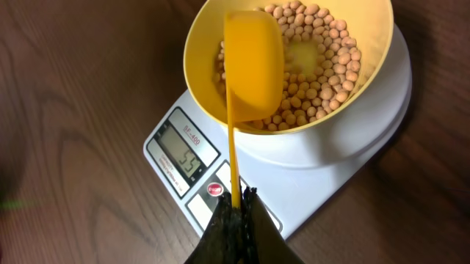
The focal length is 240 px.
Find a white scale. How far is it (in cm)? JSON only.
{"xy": [297, 165], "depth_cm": 16.6}
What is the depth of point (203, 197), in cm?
19.7
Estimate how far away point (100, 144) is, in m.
0.28
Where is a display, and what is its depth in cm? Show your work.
Pixel: (178, 150)
Endpoints: (171, 158), (187, 145)
Span in the image = √((187 - 171)² + (158 - 145)²) = 21 px
Actual span ≈ 1.9 cm
Distance from the camera = focal length · actual span / span in the image = 240 · 1.9 / 21 = 21.7 cm
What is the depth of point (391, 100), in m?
0.15
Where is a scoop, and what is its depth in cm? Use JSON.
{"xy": [252, 31], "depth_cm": 12.2}
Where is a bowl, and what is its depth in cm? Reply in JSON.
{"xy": [366, 14], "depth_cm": 13.4}
